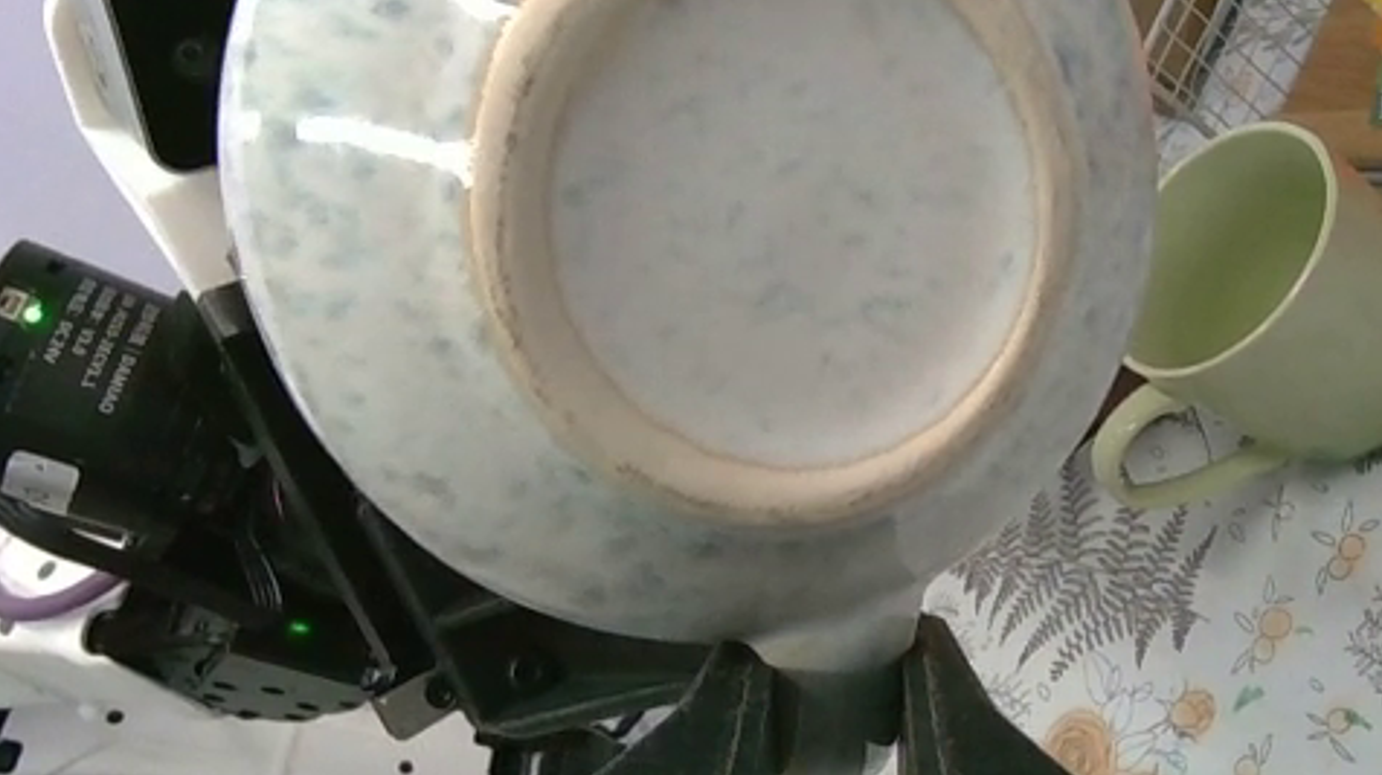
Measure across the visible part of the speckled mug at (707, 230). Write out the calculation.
Real size ≈ 8.6 cm
Edge pixels: (233, 230), (1148, 230)
Apparent size = 1148 - 233 = 915 px
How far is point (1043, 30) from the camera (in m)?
0.10
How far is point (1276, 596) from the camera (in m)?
0.40
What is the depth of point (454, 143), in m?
0.09
